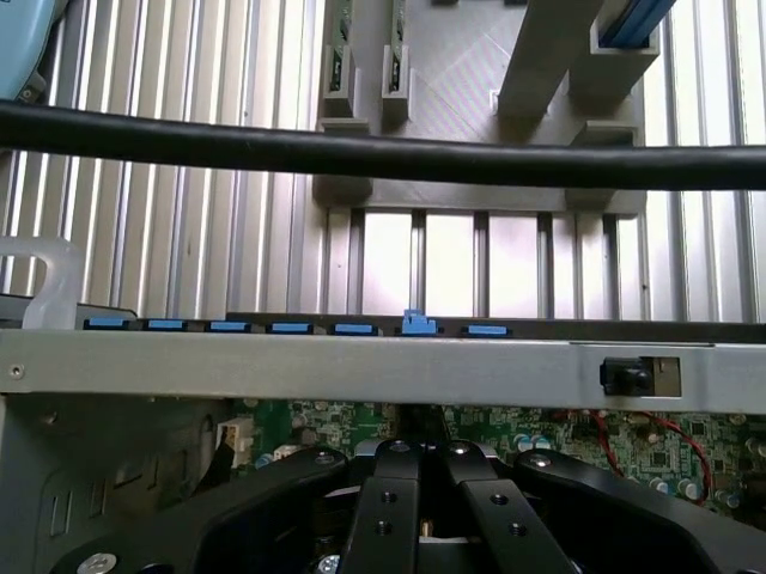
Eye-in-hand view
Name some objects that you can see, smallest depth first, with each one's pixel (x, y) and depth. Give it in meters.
1. blue plastic clip: [473, 330]; 0.142 m
2. blue plastic clip: [277, 328]; 0.143 m
3. blue plastic clip: [217, 325]; 0.146 m
4. blue plastic clip: [96, 322]; 0.149 m
5. blue plastic clip: [414, 322]; 0.155 m
6. red wire: [674, 427]; 0.254 m
7. green circuit board: [646, 452]; 0.254 m
8. red wire: [603, 435]; 0.256 m

